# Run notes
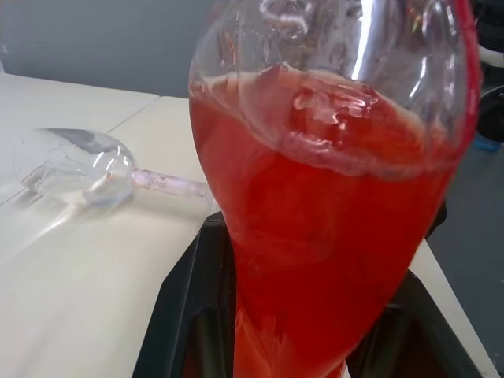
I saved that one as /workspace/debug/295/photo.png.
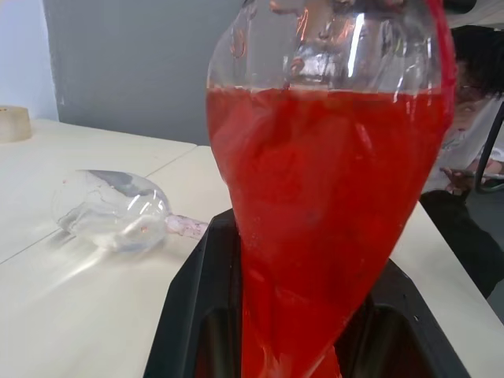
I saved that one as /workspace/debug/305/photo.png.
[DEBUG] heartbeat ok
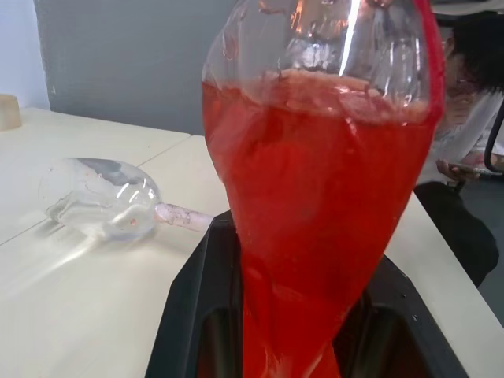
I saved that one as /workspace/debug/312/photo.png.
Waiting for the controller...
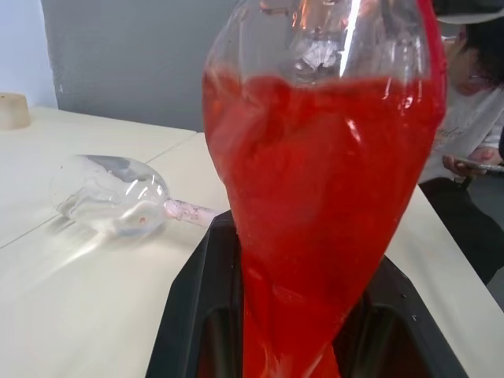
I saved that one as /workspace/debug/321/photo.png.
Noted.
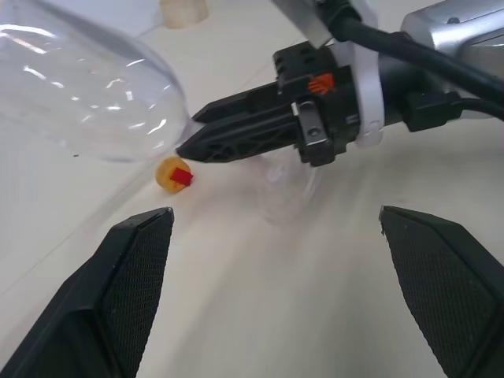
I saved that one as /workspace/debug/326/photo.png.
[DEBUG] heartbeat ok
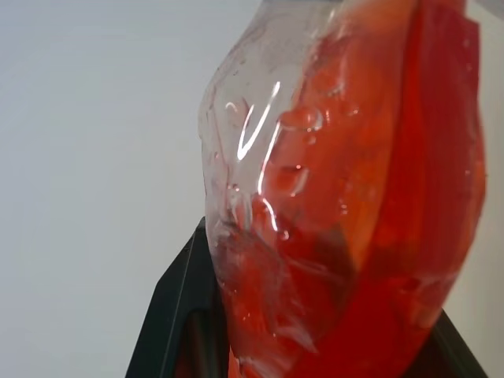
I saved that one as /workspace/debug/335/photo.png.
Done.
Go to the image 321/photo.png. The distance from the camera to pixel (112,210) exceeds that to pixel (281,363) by 19.4 centimeters.
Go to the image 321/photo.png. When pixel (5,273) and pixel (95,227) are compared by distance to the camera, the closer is pixel (5,273).
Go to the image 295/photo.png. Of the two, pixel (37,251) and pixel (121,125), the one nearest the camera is pixel (37,251).
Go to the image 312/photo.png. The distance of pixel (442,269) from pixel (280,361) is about 28.0 centimeters.
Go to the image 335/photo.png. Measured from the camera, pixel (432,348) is 6.7 centimeters away.
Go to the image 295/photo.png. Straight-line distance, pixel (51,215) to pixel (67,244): 4.5 centimeters.
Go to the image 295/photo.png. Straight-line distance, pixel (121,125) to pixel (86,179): 21.3 centimeters.
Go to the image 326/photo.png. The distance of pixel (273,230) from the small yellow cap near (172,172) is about 10.4 centimeters.
